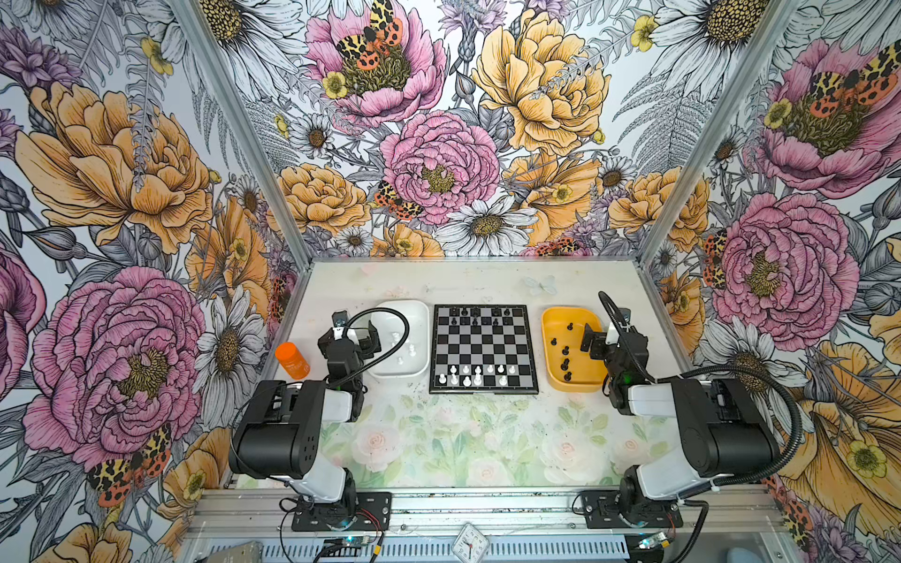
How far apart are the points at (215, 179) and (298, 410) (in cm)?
64.6
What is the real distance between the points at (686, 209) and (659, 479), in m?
0.805
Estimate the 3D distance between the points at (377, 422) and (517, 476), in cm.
35.4
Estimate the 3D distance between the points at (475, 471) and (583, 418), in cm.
29.8
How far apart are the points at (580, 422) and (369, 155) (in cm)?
90.2
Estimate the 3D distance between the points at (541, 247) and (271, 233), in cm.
88.1
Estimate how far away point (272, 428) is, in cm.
47.4
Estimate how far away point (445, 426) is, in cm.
87.3
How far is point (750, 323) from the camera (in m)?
0.839
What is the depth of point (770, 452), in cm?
45.3
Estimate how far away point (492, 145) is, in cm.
98.0
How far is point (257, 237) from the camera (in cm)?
100.2
